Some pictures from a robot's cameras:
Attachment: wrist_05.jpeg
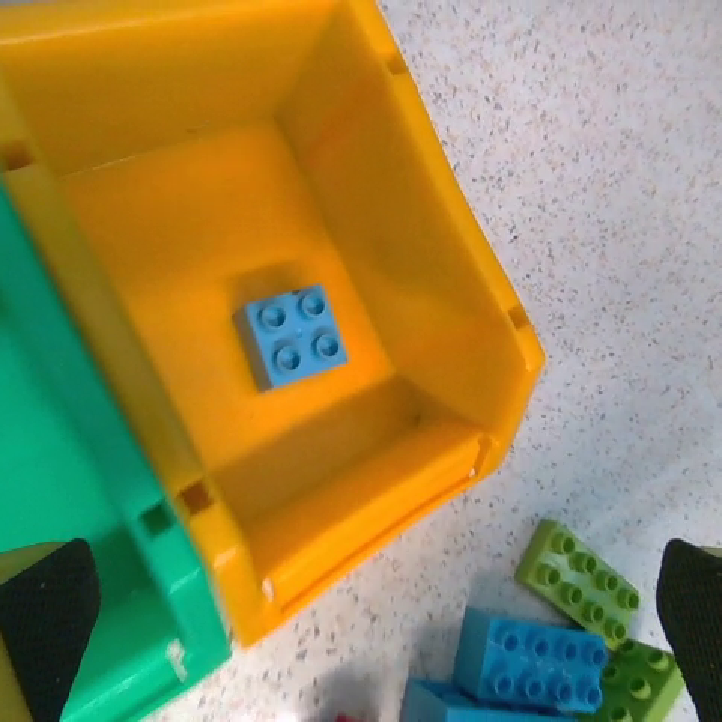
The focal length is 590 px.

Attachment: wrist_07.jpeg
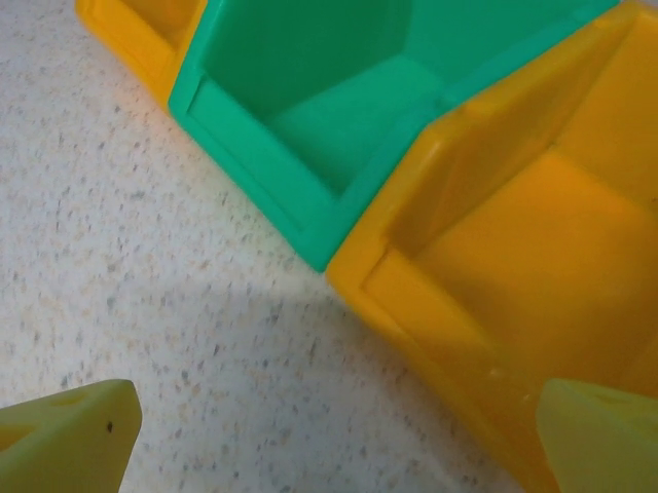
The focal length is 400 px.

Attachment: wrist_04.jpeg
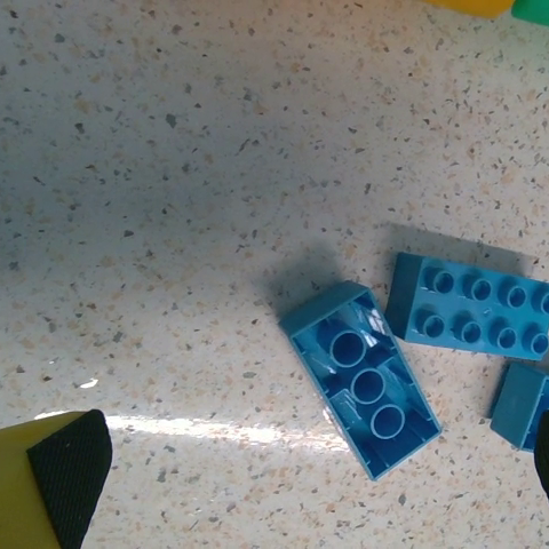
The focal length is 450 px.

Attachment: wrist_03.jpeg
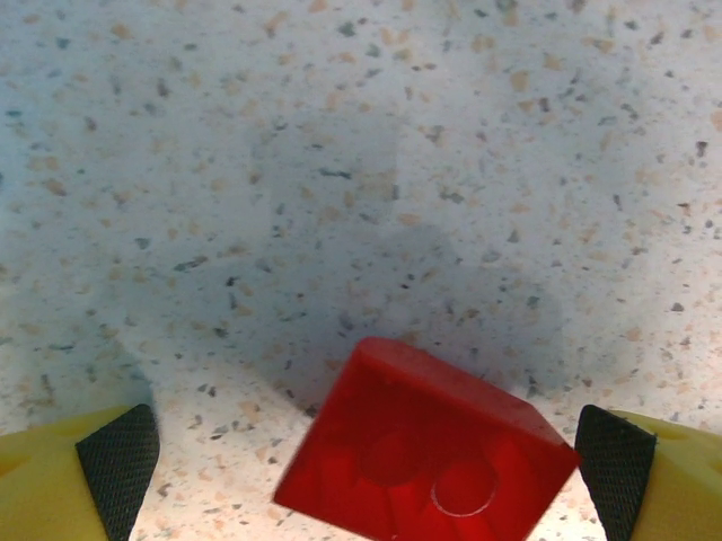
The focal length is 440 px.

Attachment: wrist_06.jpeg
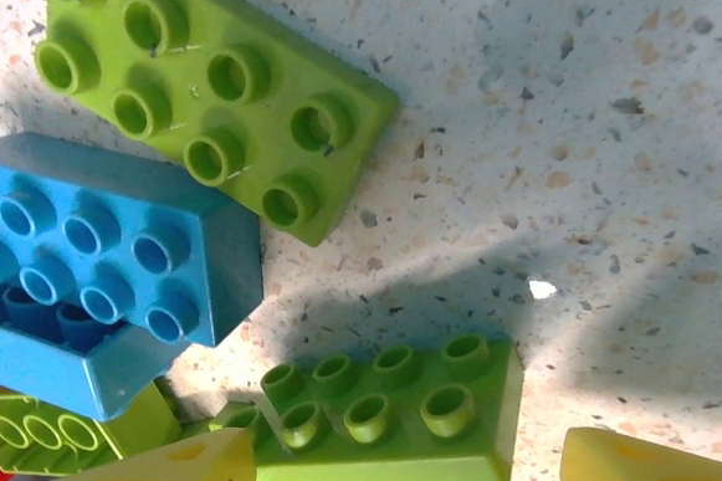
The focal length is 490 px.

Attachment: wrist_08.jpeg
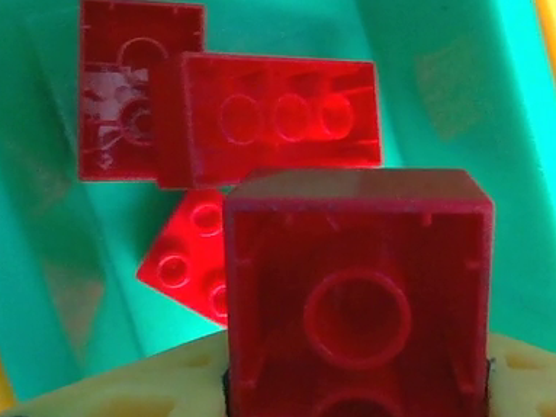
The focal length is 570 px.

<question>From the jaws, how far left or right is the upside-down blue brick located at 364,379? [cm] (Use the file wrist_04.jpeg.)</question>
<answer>1.5 centimetres right</answer>
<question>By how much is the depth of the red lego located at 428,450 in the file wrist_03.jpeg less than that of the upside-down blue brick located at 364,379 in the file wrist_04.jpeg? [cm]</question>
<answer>7.9 centimetres</answer>
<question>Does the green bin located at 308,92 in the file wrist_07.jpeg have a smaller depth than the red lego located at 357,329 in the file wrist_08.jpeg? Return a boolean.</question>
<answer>false</answer>
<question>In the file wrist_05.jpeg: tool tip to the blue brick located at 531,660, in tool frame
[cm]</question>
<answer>6.4 centimetres right, 14.9 centimetres down, 9.3 centimetres forward</answer>
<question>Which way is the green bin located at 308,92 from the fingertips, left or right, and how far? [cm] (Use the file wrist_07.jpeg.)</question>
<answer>1.5 centimetres left</answer>
